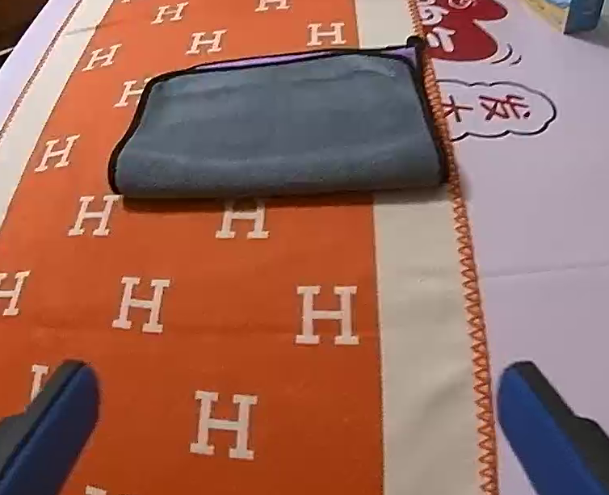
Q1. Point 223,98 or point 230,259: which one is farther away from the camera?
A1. Point 223,98.

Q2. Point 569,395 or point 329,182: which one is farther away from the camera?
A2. Point 329,182.

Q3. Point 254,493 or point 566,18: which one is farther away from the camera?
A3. Point 566,18.

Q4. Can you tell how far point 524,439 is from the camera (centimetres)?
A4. Approx. 9.9 centimeters.

